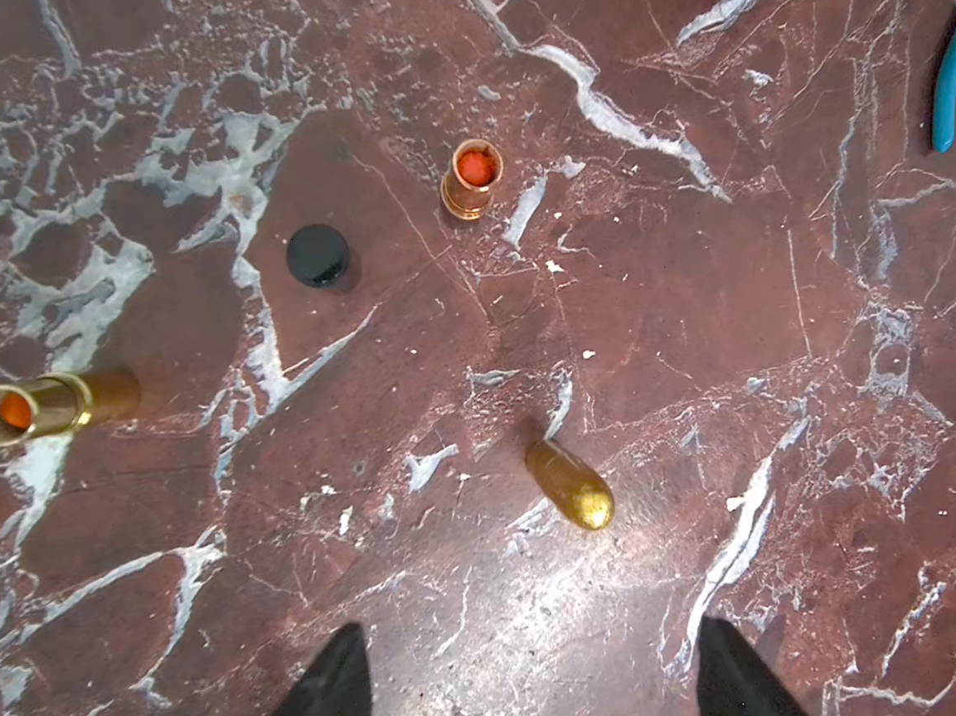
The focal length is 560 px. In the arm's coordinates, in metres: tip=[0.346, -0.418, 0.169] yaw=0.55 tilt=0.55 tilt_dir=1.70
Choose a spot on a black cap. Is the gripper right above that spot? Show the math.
Black cap: at (317, 249)
Where the gripper would land: (449, 464)
Error right in the image ≈ -0.048 m
Error up in the image ≈ 0.078 m
Image right, in the arm's axes = (cos(yaw), sin(yaw)) = (cos(0.55), sin(0.55)) = (0.853, 0.523)
Image up, in the arm's axes = (-sin(yaw), cos(yaw)) = (-0.523, 0.853)
Move = error right · image right + error up · image up = -0.048 · (0.853, 0.523) + 0.078 · (-0.523, 0.853) = (-0.082, 0.041) m
New position = tip + move = (0.346, -0.418) + (-0.082, 0.041) = (0.264, -0.377) m
Distance to move = √((-0.082)² + 0.041²) = 0.092 m
Lined up (within 0.02 m)? 0.092 ≥ 0.02, so no
